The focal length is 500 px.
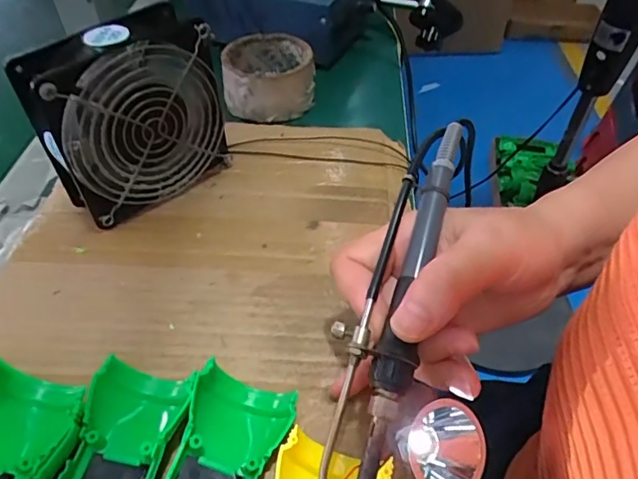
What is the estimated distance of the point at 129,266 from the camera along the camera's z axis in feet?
1.13

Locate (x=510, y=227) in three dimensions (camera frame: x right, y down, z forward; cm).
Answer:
(9.4, -0.6, 24.7)

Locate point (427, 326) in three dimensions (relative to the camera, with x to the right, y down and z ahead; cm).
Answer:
(4.7, 3.8, 21.9)

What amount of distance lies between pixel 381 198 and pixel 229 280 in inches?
5.34

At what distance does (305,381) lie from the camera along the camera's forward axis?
0.29 metres

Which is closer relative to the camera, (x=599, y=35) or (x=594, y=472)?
(x=594, y=472)

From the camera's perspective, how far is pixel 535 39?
1946mm

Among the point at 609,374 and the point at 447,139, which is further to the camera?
the point at 447,139

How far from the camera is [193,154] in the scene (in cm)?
38.4

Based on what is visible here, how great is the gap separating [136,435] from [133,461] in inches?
0.51

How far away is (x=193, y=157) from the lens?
0.39 meters

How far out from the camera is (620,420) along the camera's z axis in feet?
0.68

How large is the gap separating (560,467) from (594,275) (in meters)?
0.12

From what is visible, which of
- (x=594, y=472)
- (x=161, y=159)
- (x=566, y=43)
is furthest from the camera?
(x=566, y=43)

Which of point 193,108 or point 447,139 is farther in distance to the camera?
point 193,108

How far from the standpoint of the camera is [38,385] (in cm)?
26.3

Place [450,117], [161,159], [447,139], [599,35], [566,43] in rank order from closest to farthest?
1. [447,139]
2. [161,159]
3. [599,35]
4. [450,117]
5. [566,43]

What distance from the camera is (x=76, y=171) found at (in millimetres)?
332

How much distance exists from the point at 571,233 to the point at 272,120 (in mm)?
283

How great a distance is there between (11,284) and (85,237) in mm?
56

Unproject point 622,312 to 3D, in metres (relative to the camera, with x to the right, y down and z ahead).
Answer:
(0.137, 0.033, 0.226)

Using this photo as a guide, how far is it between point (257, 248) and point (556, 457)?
0.22m

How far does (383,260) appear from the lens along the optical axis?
24.2 centimetres
